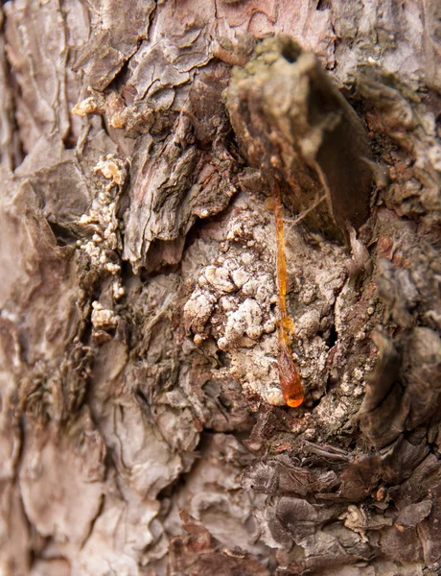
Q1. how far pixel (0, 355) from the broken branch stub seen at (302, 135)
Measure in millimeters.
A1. 120 millimeters

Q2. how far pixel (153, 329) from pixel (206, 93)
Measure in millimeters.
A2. 68 millimeters

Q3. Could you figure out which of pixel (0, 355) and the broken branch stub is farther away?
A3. Pixel (0, 355)

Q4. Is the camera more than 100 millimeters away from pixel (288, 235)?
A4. Yes

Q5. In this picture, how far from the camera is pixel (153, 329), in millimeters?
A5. 222 millimeters

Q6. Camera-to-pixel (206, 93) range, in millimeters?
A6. 207 millimeters

